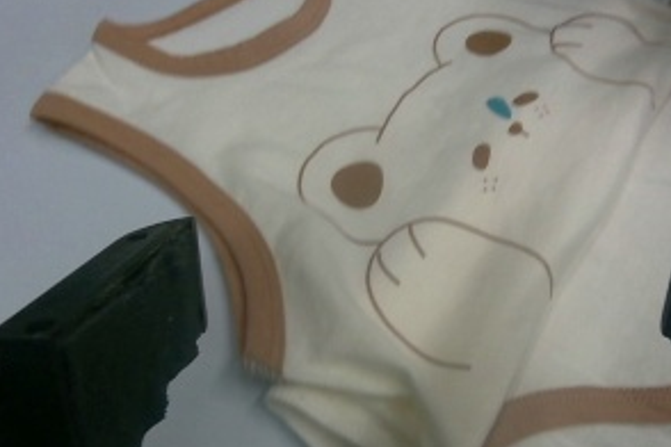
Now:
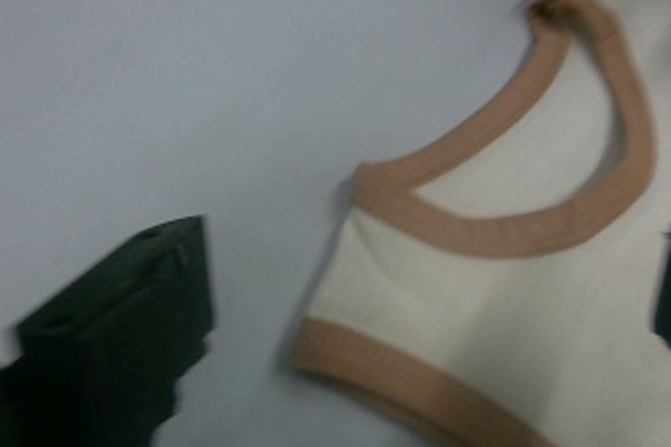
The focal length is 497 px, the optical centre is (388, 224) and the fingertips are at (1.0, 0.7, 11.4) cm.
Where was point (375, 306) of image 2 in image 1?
[96, 90]
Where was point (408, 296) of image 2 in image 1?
[121, 89]
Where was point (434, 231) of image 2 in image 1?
[151, 60]
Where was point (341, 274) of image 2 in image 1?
[77, 72]
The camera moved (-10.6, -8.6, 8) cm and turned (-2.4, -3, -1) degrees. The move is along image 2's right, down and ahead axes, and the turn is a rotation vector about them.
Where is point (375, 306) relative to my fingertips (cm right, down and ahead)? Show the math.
In image 1: (96, 90)
Lens distortion: small
Corrected for the turn = (96, 90) rotated by (2.4, 3, 1) degrees = (129, 67)
Parallax in x = 129 - 375 = -246 px
Pixels from centre = 129 - 388 = -259 px
Depth = (focal length * move right - pixels from centre * move ahead) / parallax = (497 * (-10.6) - (-259) * 8) / (-246) = (-5268.2 - (-2072)) / (-246) = -3196.2 / (-246) = 13.0 cm
Right of the camera = (x - centre x) * depth / focal length = (375 - 388) * 13.0 / 497 = -0.3 cm
Down from the camera = (y - centre y) * depth / focal length = (306 - 224) * 13.0 / 497 = 2.1 cm
From the fingertips = (right, down, depth) - fingertips = (-0.3, 2.1, 13.0) - (1.0, 0.7, 11.4) = (-1.3, 1.4, 1.6) cm
Would closing now pinch that exact spot? no
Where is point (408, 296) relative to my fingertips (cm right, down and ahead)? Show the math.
In image 1: (121, 89)
Lens distortion: small
Corrected for the turn = (121, 89) rotated by (2.4, 3, 1) degrees = (153, 66)
Parallax in x = 153 - 408 = -255 px
Pixels from centre = 153 - 388 = -235 px
Depth = (focal length * move right - pixels from centre * move ahead) / parallax = (497 * (-10.6) - (-235) * 8) / (-255) = (-5268.2 - (-1880)) / (-255) = -3388.2 / (-255) = 13.3 cm
Right of the camera = (x - centre x) * depth / focal length = (408 - 388) * 13.3 / 497 = 0.5 cm
Down from the camera = (y - centre y) * depth / focal length = (296 - 224) * 13.3 / 497 = 1.9 cm
From the fingertips = (right, down, depth) - fingertips = (0.5, 1.9, 13.3) - (1.0, 0.7, 11.4) = (-0.5, 1.2, 1.9) cm
Would closing now pinch that exact spot? maybe
